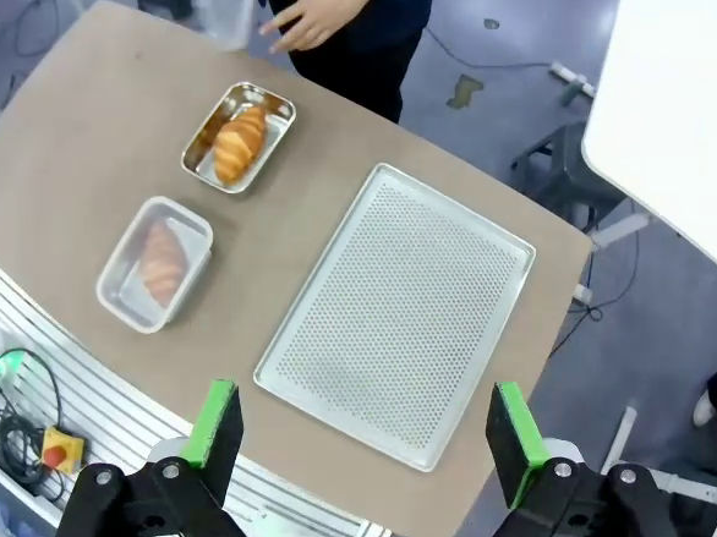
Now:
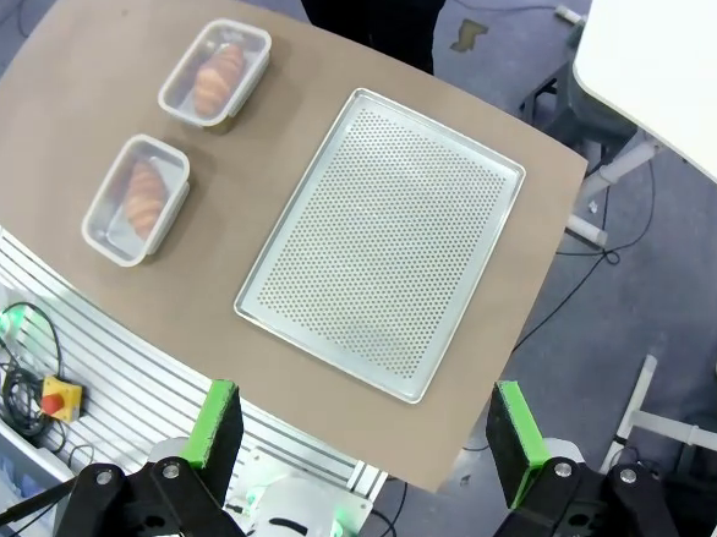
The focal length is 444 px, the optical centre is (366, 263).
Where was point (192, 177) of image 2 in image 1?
[214, 244]
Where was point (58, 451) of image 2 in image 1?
[55, 500]
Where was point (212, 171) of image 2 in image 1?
[232, 238]
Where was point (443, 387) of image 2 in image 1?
[453, 455]
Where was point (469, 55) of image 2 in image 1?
[465, 112]
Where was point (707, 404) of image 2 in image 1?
[685, 452]
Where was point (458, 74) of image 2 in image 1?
[454, 131]
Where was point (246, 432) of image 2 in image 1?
[254, 490]
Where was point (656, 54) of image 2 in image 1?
[657, 130]
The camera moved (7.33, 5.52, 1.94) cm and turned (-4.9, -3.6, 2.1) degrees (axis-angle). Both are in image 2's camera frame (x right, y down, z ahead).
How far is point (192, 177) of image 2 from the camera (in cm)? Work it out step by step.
Same point in image 1: (214, 244)
Lens distortion: too large to triangulate
Depth by eye ≈ 67.0 cm
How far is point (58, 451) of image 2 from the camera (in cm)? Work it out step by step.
Same point in image 1: (55, 500)
Lens distortion: too large to triangulate
Depth by eye ≈ 72.7 cm
